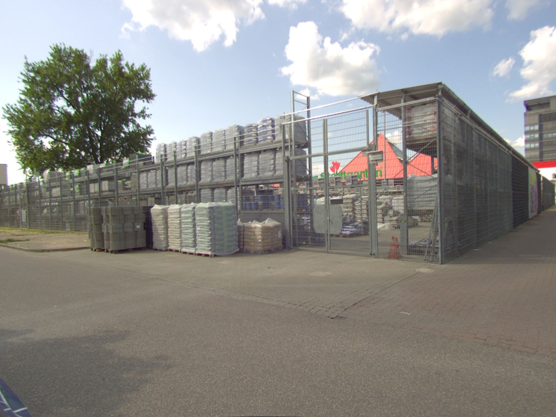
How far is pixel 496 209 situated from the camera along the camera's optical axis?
49.4 feet

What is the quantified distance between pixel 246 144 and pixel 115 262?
6.58 m

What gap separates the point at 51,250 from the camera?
44.5 feet

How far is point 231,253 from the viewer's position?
36.7 feet

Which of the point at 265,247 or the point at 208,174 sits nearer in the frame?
the point at 265,247

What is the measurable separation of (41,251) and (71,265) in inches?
192

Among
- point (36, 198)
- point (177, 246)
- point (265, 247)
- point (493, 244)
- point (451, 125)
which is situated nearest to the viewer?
point (451, 125)

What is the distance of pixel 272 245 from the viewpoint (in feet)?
37.4

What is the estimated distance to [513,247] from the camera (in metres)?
11.9

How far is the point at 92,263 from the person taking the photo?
10.2 meters

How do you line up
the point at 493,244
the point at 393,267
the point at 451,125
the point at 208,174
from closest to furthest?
the point at 393,267 → the point at 451,125 → the point at 493,244 → the point at 208,174

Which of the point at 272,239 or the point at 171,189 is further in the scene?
the point at 171,189

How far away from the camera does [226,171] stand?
1478 cm

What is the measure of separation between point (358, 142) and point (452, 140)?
8.03 feet

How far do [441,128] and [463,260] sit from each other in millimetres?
3505

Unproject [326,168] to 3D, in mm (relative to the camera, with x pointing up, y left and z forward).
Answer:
(1213, -1492, 10788)

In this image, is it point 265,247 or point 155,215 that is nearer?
point 265,247

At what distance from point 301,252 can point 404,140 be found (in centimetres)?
457

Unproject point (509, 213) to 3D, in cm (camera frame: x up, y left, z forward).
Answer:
(-25, -1184, 1819)

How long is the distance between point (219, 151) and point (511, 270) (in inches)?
437

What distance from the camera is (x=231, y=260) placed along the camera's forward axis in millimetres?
10179

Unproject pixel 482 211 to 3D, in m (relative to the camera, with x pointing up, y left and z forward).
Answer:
(-0.09, -7.32, 12.70)

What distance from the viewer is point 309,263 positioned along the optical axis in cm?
920
